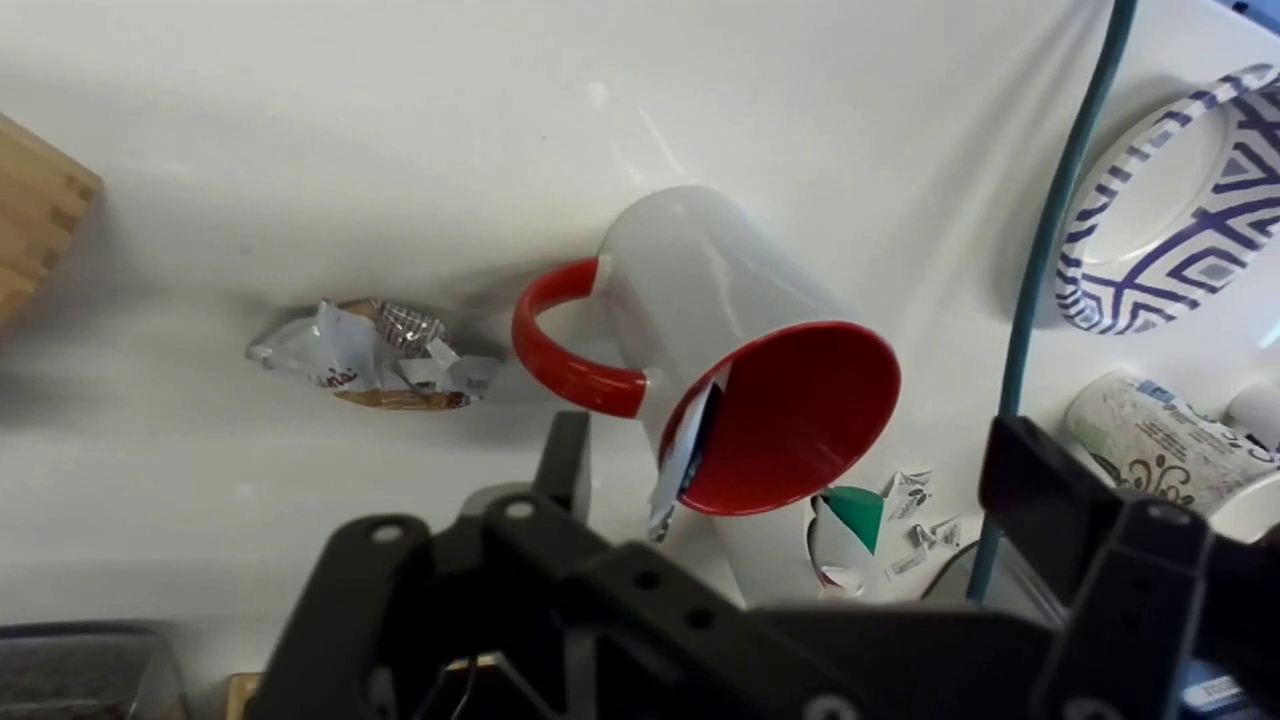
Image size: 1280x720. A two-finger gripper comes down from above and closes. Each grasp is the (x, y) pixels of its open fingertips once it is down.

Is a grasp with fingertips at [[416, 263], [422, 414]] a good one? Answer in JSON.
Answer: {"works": true}

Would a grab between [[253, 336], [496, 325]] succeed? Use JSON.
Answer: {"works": false, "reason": "blocked"}

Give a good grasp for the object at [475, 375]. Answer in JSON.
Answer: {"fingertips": [[336, 407], [414, 257]]}

